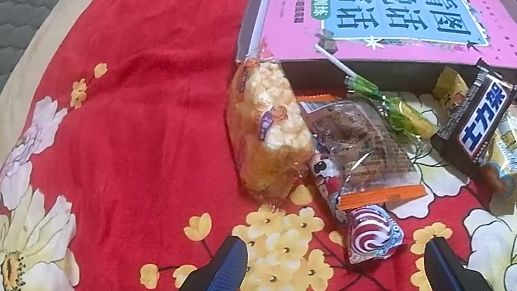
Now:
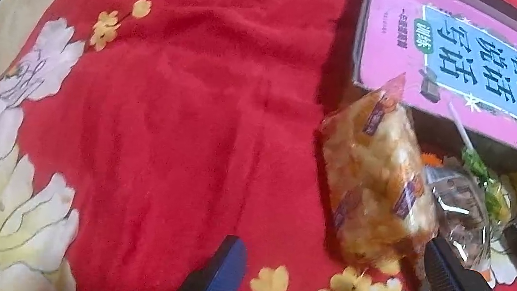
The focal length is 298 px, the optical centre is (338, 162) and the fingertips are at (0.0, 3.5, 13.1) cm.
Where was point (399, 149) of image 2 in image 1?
[258, 92]
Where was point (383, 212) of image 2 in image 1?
[255, 143]
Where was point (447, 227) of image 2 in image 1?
[329, 143]
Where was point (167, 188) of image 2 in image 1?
[125, 183]
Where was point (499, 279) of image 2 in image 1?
[439, 193]
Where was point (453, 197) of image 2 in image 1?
[333, 119]
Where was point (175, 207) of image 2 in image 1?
[131, 194]
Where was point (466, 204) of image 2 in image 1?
[348, 121]
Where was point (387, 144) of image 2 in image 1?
[250, 92]
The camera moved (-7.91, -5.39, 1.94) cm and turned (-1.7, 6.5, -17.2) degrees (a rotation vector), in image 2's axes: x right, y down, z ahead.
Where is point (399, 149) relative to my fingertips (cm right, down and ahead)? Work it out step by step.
Same point in image 1: (258, 92)
Lens distortion: small
Corrected for the turn = (258, 92) rotated by (1.7, -6.5, 17.2) degrees = (247, 54)
Parallax in x = 247 - 399 = -152 px
Pixels from centre = 247 - 338 = -91 px
Depth = (focal length × move right - pixels from centre × move ahead) / parallax = (298 × (-7.91) - (-91) × 1.94) / (-152) = (-2357.18 - (-176.54)) / (-152) = -2180.64 / (-152) = 14.3 cm
Right of the camera = (x - centre x) × depth / focal length = (399 - 338) × 14.3 / 298 = 2.9 cm
Down from the camera = (y - centre y) × depth / focal length = (149 - 162) × 14.3 / 298 = -0.6 cm
From the fingertips = (right, down, depth) - fingertips = (2.9, -0.6, 14.3) - (0.0, 3.5, 13.1) = (2.9, -4.1, 1.2) cm
Is that point where the fingertips would close? no
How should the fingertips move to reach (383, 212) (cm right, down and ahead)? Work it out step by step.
Same point in image 1: (255, 143)
Lens distortion: small
Corrected for the turn = (255, 143) rotated by (1.7, -6.5, 17.2) degrees = (229, 103)
Parallax in x = 229 - 383 = -154 px
Pixels from centre = 229 - 338 = -109 px
Depth = (focal length × move right - pixels from centre × move ahead) / parallax = (298 × (-7.91) - (-109) × 1.94) / (-154) = (-2357.18 - (-211.46)) / (-154) = -2145.72 / (-154) = 13.9 cm
Right of the camera = (x - centre x) × depth / focal length = (383 - 338) × 13.9 / 298 = 2.1 cm
Down from the camera = (y - centre y) × depth / focal length = (212 - 162) × 13.9 / 298 = 2.3 cm
From the fingertips = (right, down, depth) - fingertips = (2.1, 2.3, 13.9) - (0.0, 3.5, 13.1) = (2.1, -1.2, 0.8) cm
Is that point where the fingertips would close? maybe
